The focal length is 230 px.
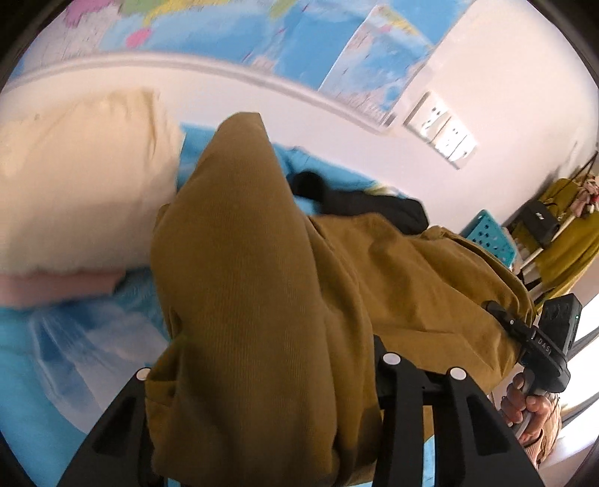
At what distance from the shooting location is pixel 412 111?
0.330 metres

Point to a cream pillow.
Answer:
(75, 180)

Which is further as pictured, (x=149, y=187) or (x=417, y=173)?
(x=417, y=173)

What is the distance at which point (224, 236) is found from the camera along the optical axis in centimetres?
6.6

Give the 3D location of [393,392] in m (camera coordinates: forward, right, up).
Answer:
(0.063, 0.031, -0.045)

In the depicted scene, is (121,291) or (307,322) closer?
(307,322)

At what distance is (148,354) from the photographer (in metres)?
0.139

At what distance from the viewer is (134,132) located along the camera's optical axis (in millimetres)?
146

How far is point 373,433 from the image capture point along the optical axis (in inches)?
2.18

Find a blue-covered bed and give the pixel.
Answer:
(56,355)

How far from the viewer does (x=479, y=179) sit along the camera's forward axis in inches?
20.00

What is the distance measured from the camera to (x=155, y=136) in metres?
0.169

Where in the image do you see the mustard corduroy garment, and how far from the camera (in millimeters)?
[261,281], 63 millimeters

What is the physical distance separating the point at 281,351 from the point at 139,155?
7.68 inches

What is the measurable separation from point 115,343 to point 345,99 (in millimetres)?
420

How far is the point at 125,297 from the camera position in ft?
0.498

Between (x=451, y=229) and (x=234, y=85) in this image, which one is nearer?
(x=234, y=85)

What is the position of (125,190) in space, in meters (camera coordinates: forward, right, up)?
(0.137, -0.134, 0.050)

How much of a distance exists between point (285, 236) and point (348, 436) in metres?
0.067

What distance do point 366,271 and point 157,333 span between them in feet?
0.599
